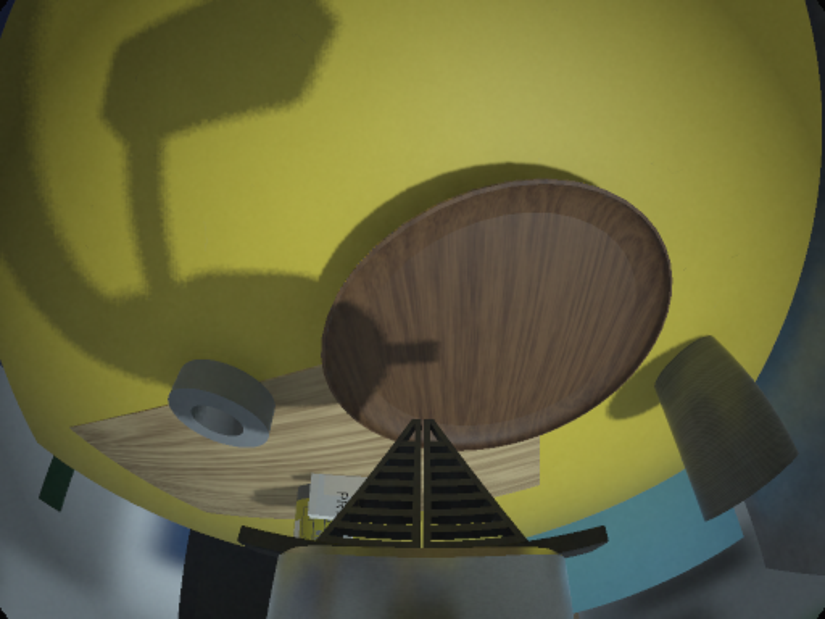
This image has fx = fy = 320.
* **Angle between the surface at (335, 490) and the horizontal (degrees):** 90
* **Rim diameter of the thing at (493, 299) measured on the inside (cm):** 16
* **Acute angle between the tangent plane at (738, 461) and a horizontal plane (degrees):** 89
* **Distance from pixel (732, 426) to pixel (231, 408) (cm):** 28
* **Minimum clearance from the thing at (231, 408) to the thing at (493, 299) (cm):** 4
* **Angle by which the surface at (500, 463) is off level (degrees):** 0
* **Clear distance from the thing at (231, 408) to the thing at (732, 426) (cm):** 26
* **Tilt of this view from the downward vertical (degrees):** 40
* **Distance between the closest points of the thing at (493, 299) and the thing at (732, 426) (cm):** 6
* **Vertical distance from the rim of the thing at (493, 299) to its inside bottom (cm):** 1
